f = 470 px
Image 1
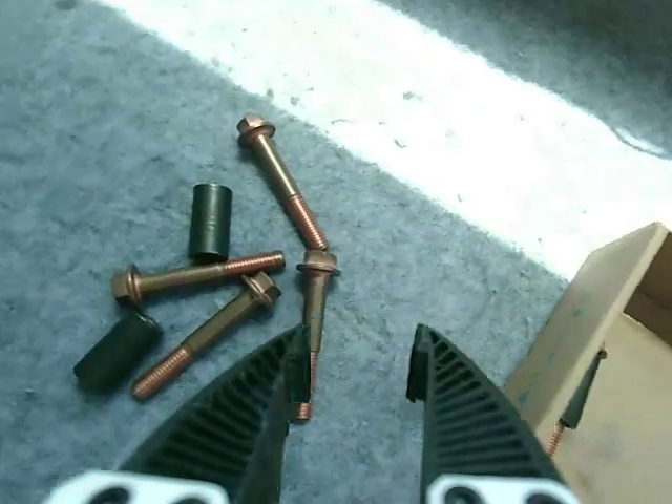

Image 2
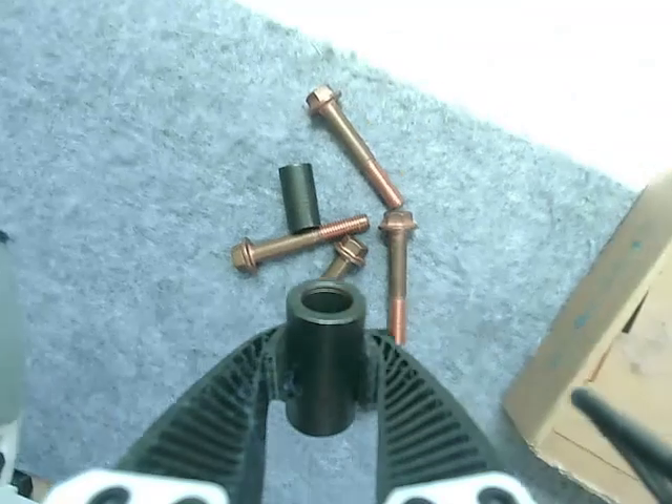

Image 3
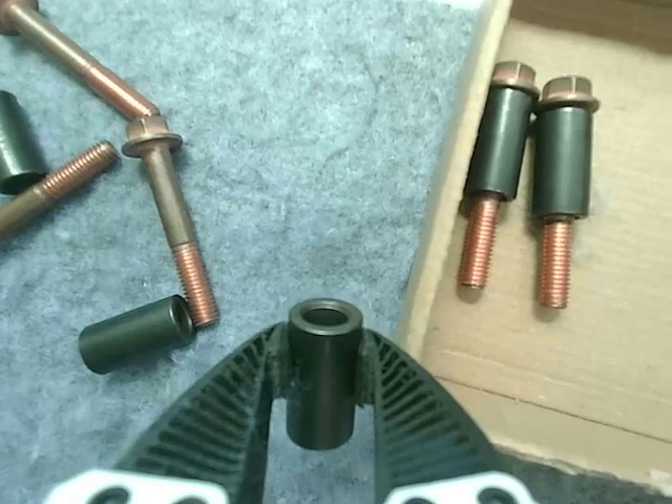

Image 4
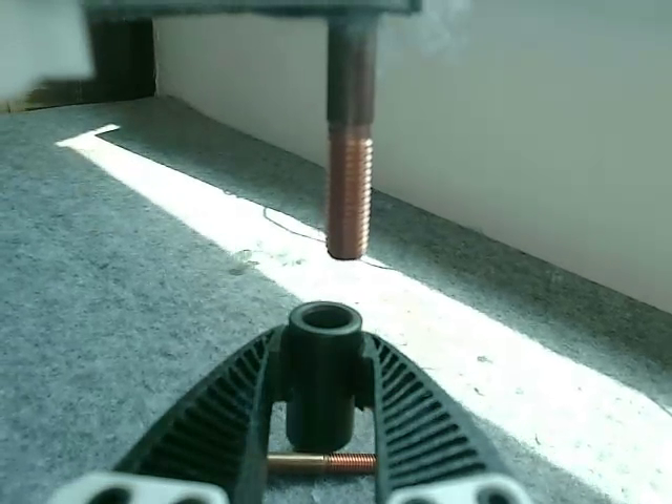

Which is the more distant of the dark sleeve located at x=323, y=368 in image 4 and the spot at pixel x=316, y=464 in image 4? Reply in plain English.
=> Looks like the spot at pixel x=316, y=464 in image 4.
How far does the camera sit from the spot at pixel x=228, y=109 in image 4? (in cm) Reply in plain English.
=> The spot at pixel x=228, y=109 in image 4 sits about 64.4 cm away.
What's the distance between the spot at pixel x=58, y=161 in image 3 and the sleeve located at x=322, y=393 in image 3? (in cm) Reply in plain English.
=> The distance is about 14.2 cm.
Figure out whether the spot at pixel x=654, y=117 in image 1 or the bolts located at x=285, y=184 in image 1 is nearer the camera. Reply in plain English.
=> It looks like the bolts located at x=285, y=184 in image 1 is nearer.
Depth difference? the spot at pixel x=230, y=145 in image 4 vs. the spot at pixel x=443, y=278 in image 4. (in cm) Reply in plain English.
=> By about 18.9 cm.
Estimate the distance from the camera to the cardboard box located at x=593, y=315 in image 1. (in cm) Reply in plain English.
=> About 19.0 cm from the camera.
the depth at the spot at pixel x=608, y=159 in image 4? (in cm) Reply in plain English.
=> Roughly 39.3 cm from the viewpoint.
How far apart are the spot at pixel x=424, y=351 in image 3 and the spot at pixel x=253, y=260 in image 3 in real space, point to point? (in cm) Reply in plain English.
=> About 7.0 cm apart.
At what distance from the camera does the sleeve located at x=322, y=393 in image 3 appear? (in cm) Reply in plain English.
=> 11.1 cm, roughly.
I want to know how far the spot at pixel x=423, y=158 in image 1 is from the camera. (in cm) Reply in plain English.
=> 25.2 cm, roughly.
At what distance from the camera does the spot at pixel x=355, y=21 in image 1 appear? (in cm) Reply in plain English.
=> Looks like 27.4 cm.
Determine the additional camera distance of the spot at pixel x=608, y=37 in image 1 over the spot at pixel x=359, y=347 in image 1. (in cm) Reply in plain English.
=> The spot at pixel x=608, y=37 in image 1 is farther by 6.9 cm.
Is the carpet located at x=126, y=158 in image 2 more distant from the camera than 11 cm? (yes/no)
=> Yes
